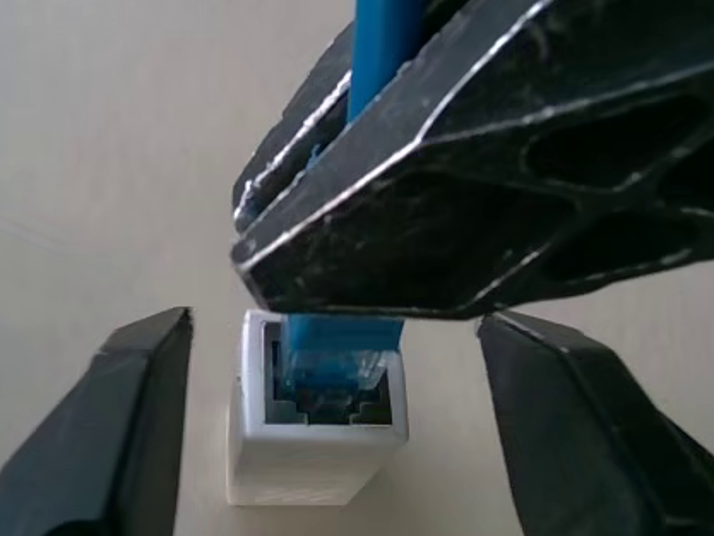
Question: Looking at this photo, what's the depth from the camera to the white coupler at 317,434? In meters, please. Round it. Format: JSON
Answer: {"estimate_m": 0.09}

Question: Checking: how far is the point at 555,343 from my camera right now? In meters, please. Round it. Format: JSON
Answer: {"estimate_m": 0.09}

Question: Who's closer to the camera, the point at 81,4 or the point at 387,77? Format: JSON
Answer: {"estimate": "point at 387,77"}

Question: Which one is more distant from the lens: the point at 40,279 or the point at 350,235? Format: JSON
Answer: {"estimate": "point at 40,279"}

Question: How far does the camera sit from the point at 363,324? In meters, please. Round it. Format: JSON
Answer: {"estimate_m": 0.08}

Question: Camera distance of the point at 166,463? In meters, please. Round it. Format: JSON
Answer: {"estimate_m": 0.09}

